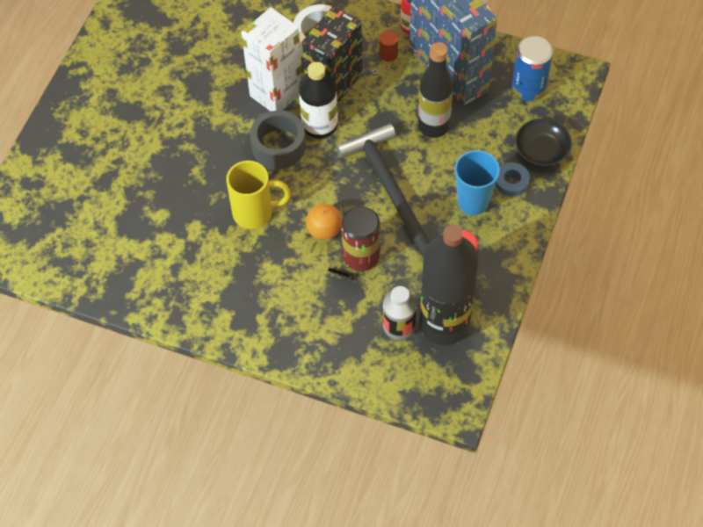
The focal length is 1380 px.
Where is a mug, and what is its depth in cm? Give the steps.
Location: (257, 203)
Edge pixels: (228, 172), (271, 213)
Apparent size = √((271 - 228)² + (213 - 172)²) = 59 px
Real size ≈ 11.2 cm
Distance from the camera = focal length × real size / apparent size = 1380 × 11.2 / 59 = 262.0 cm
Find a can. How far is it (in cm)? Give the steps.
Location: (360, 238)
Edge pixels: (343, 238), (379, 238)
Apparent size = 379 - 343 = 36 px
Real size ≈ 6.2 cm
Distance from the camera = focal length × real size / apparent size = 1380 × 6.2 / 36 = 237.7 cm
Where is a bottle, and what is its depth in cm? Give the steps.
Location: (318, 102)
Edge pixels: (299, 101), (335, 99)
Apparent size = √((335 - 299)² + (101 - 99)²) = 36 px
Real size ≈ 6.6 cm
Distance from the camera = focal length × real size / apparent size = 1380 × 6.6 / 36 = 253.0 cm
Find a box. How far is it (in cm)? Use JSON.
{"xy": [461, 40], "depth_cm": 249.3}
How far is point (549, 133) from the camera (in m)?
2.60
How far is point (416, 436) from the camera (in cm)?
322.9
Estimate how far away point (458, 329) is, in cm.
235.4
